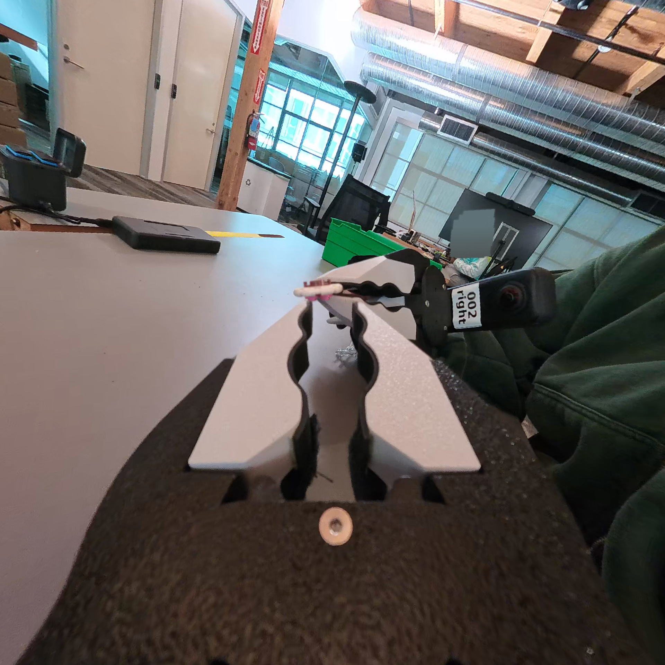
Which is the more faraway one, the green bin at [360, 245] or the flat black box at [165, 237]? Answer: green bin
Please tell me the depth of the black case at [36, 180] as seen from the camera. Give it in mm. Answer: 316
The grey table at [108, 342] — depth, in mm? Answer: 206
